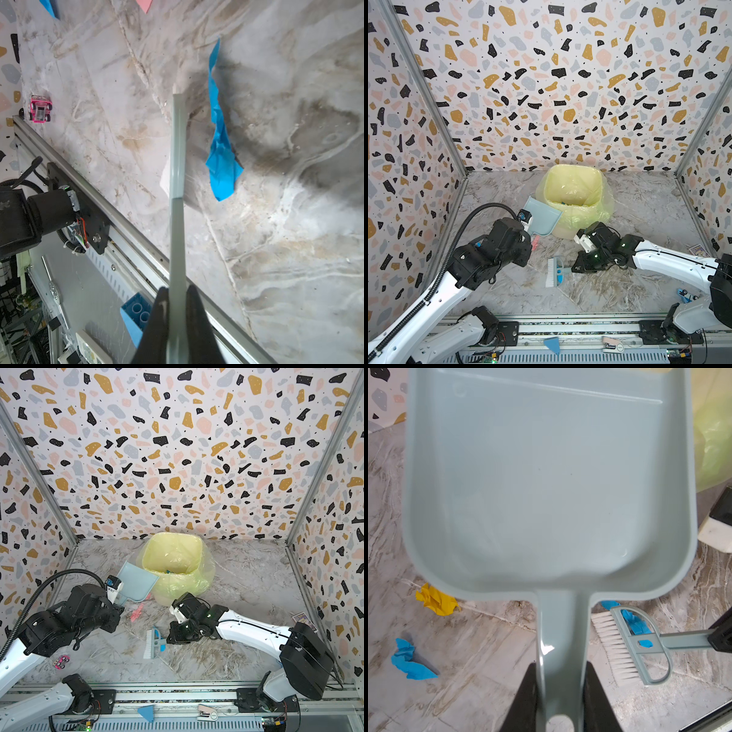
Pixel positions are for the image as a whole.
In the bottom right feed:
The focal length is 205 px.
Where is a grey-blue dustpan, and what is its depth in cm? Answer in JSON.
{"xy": [547, 477], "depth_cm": 10.4}
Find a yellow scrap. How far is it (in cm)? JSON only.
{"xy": [438, 600], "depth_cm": 33.5}
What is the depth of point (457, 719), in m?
0.297
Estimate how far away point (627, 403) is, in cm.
10.7
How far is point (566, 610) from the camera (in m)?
0.082
